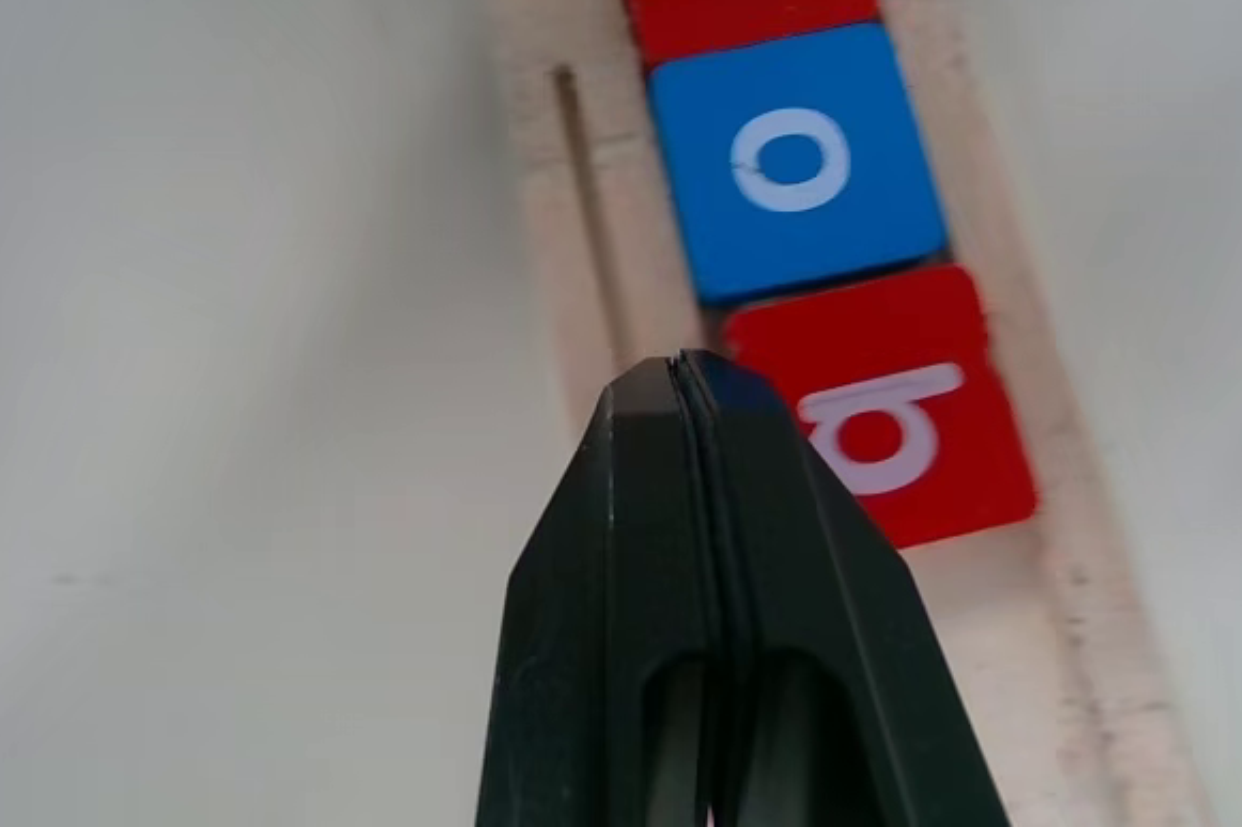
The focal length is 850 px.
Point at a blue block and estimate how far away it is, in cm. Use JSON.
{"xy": [800, 176], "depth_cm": 11.0}
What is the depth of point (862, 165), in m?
0.110
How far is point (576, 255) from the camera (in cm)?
11.6
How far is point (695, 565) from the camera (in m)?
0.062
